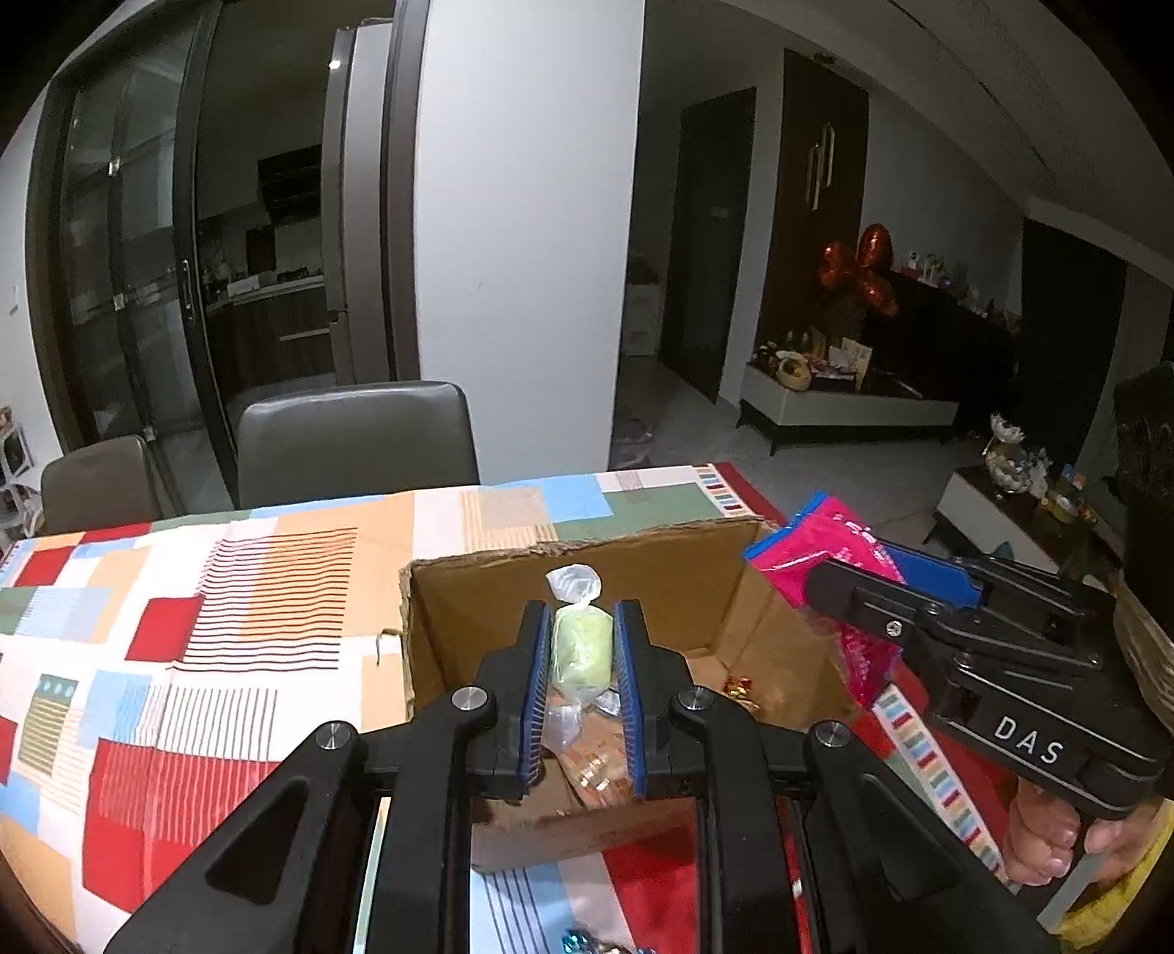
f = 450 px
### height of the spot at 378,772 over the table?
0.239 meters.

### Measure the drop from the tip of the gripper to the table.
0.214 meters.

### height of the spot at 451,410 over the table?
0.073 meters.

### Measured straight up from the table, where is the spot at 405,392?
0.098 meters.

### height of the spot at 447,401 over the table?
0.084 meters.

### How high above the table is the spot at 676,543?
0.143 meters.

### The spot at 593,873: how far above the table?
0.000 meters.

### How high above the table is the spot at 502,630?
0.088 meters.

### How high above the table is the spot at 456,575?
0.142 meters.

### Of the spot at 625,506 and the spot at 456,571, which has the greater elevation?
The spot at 456,571.

